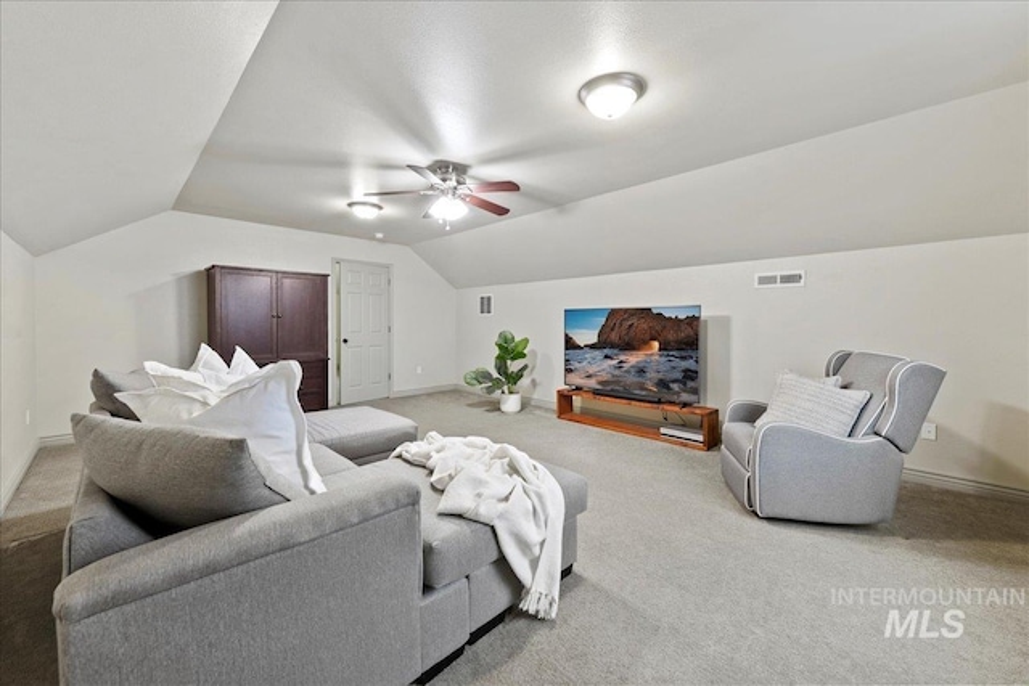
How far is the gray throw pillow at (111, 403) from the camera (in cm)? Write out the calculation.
Endpoints: (90, 385), (152, 385)
Physical size: about 30.1 cm
Size in the image = 152 - 90 = 62 px
Focal length: about 420 px
Distance = focal length * physical size / size in the image = 420 * 30.1 / 62 = 203.9 cm
